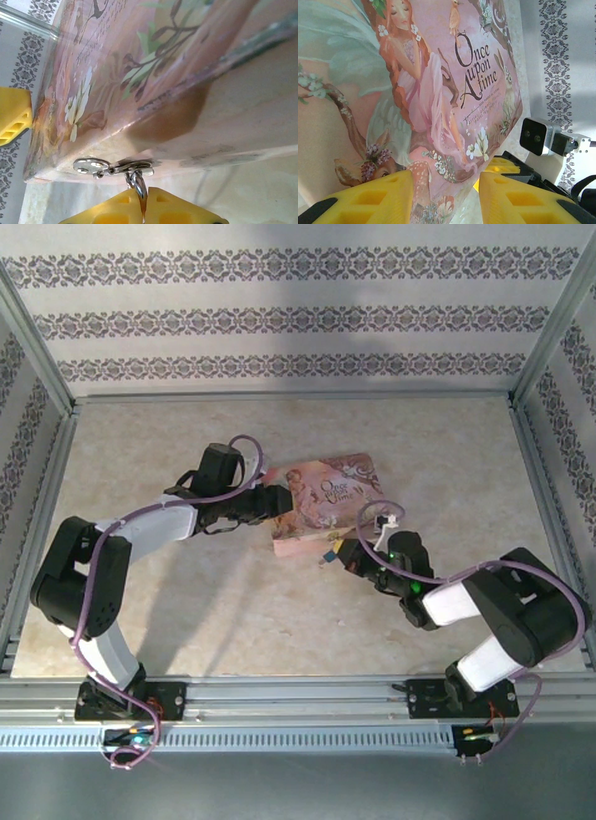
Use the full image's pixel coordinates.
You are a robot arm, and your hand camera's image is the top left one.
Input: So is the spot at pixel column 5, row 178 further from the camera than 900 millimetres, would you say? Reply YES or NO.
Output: NO.
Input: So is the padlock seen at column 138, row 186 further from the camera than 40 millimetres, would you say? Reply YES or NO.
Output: YES.
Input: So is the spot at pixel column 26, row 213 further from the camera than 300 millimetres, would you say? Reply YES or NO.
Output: YES.
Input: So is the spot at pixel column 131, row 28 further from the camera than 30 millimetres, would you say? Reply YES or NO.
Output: YES.
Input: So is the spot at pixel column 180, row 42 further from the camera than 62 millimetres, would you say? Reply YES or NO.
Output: NO.
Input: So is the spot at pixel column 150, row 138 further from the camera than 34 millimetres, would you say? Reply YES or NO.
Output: YES.
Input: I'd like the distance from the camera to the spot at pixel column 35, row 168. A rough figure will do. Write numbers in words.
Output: One hundred thirty-six millimetres.
